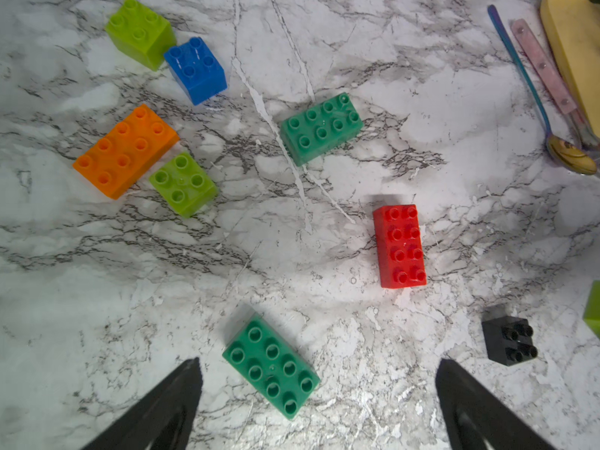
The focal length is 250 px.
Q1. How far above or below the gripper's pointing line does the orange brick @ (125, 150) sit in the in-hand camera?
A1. up by 5.3 cm

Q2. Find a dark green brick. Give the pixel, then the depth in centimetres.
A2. (270, 365), 17.1 cm

